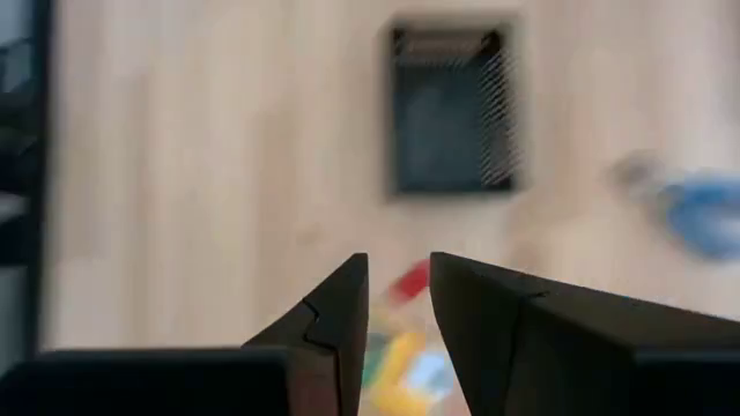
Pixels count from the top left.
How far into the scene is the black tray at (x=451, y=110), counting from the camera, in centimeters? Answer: Roughly 36.5 cm from the viewpoint.
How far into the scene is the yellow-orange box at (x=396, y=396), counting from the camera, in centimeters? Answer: Roughly 34.2 cm from the viewpoint.
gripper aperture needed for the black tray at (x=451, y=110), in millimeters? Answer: Close to 120 mm.
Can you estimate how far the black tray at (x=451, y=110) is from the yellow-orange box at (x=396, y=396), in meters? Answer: Best guess: 0.274 m.
